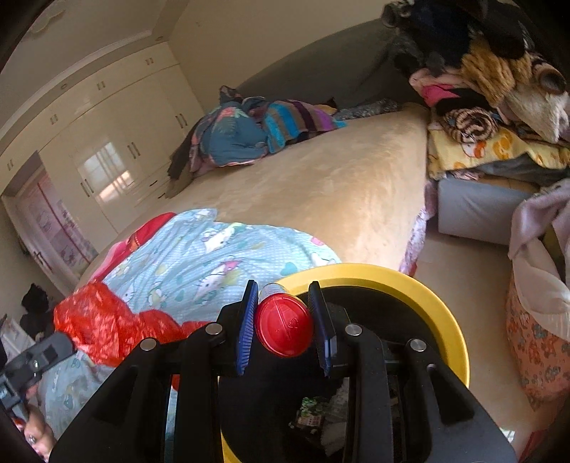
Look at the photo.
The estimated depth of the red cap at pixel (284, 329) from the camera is 10 centimetres.
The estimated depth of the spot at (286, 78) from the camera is 141 centimetres.
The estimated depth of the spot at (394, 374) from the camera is 6 centimetres.
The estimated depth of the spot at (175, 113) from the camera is 246 centimetres.
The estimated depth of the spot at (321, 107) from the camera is 128 centimetres.
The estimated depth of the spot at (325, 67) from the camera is 115 centimetres.
